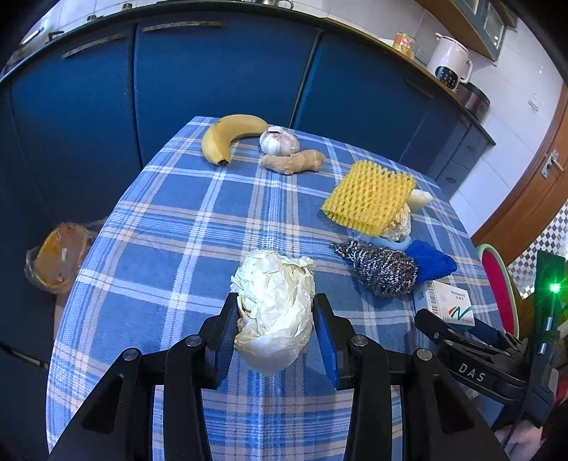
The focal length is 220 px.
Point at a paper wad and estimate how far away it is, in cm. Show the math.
Position in the image: (275, 287)
Edge pixels: (239, 312), (311, 312)
Size in the image = 311 − 239 = 72 px
Actual size ≈ 3.4 cm
Depth = focal length × actual size / size in the image = 220 × 3.4 / 72 = 10.4 cm
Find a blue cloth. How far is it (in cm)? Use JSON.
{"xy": [164, 256], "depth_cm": 16.2}
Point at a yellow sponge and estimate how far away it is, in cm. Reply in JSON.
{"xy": [371, 194], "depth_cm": 19.8}
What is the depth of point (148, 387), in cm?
5.5
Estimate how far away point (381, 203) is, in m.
0.185
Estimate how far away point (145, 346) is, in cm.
11.5
